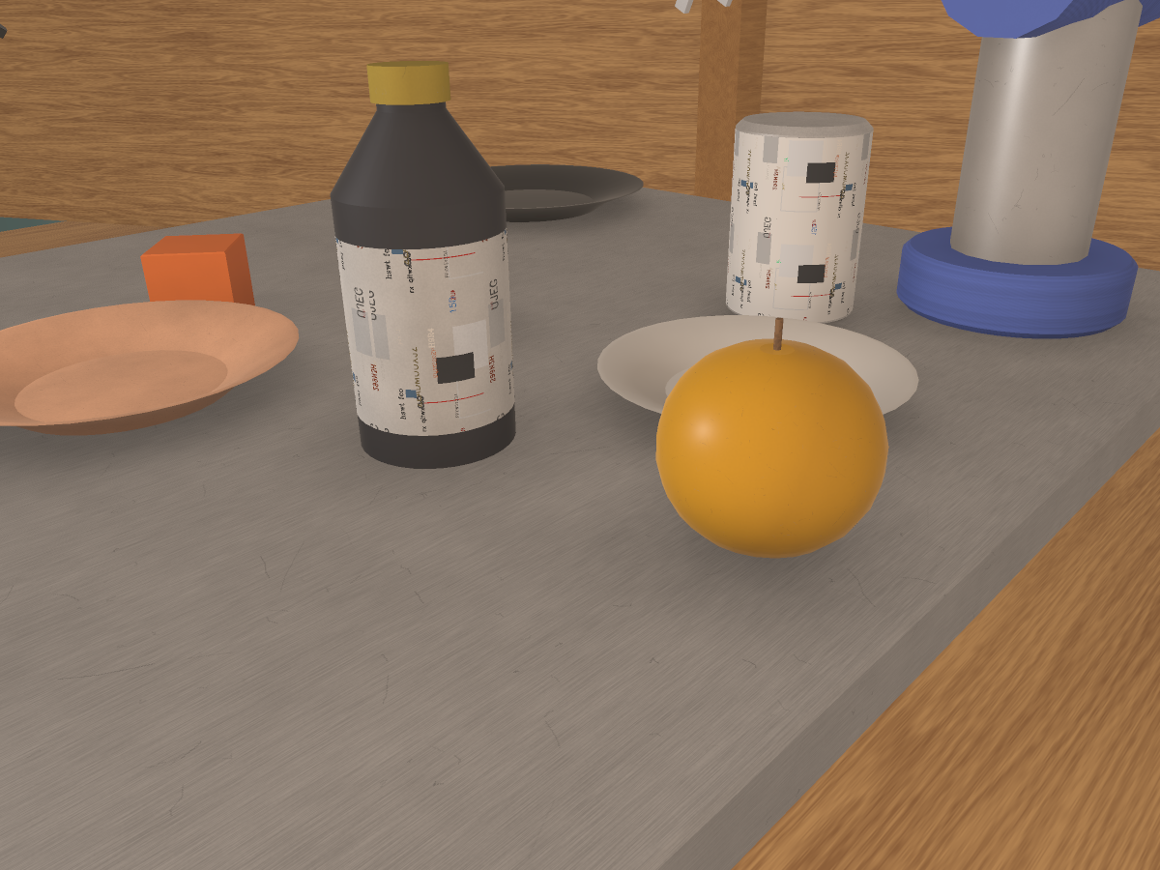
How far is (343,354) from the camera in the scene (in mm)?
509

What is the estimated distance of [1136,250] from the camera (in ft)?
10.924

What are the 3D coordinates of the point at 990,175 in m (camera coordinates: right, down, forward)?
(0.225, -0.142, 0.518)

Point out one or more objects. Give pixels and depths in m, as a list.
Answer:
- can [797, 215]: 0.505 m
- plate [133, 363]: 0.488 m

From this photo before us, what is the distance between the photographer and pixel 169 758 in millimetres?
241

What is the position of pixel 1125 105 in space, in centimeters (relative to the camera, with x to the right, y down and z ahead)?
(182.4, -110.0, 315.8)

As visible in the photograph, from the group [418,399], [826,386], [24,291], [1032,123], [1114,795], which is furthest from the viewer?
[1114,795]

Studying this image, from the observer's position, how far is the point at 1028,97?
1.612 feet

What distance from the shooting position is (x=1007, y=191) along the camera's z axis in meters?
0.513

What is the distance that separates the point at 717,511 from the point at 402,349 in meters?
0.143

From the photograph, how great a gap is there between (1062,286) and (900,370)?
0.137m

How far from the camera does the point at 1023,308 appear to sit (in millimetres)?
507

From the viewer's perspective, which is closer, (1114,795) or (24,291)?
(24,291)

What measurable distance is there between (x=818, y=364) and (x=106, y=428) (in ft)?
1.002

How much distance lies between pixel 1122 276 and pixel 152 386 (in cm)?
50.7

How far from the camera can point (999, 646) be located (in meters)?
1.559

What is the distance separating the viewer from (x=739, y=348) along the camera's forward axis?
310 mm

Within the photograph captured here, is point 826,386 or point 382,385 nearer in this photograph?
point 826,386
